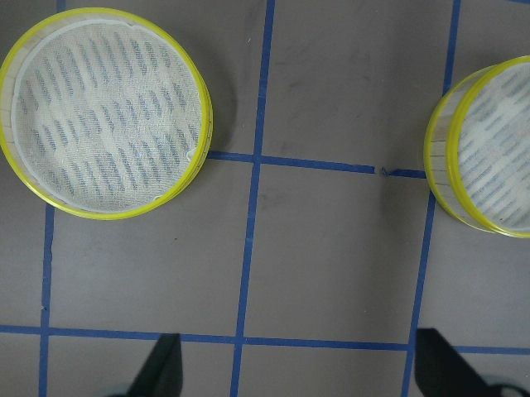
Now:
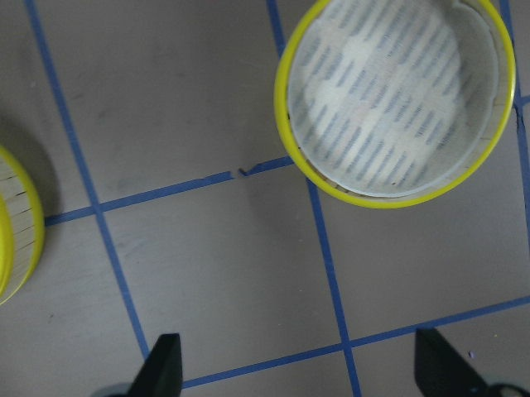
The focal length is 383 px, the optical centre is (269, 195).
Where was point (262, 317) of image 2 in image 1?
[352, 299]
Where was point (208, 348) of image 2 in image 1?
[297, 313]
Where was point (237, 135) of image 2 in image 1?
[391, 140]
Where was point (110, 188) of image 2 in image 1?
[275, 146]
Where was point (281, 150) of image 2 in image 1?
[419, 164]
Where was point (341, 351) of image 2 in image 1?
[405, 352]
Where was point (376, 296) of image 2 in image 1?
[449, 311]
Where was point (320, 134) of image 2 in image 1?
[461, 160]
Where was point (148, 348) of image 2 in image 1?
[245, 297]
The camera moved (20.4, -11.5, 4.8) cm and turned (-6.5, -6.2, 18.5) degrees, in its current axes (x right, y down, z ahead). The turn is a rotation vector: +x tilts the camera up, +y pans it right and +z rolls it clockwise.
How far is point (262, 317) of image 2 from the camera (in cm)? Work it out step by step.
Same point in image 1: (352, 299)
Lens distortion: small
Without the rotation = (352, 299) rotated by (6.5, 6.2, -18.5) degrees = (416, 218)
Shift in x = 416 - 262 = 154 px
Pixels from centre = 416 - 269 = 147 px
Depth = (focal length * move right - pixels from centre * move ahead) / shift = (383 * 20.4 - 147 * 4.8) / 154 = (7813.2 - 705.6) / 154 = 7107.6 / 154 = 46.2 cm
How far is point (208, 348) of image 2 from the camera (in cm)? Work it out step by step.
Same point in image 1: (297, 313)
Lens distortion: small
Without the rotation = (297, 313) rotated by (6.5, 6.2, -18.5) degrees = (366, 248)
Shift in x = 366 - 208 = 158 px
Pixels from centre = 366 - 269 = 97 px
Depth = (focal length * move right - pixels from centre * move ahead) / shift = (383 * 20.4 - 97 * 4.8) / 158 = (7813.2 - 465.6) / 158 = 7347.6 / 158 = 46.5 cm
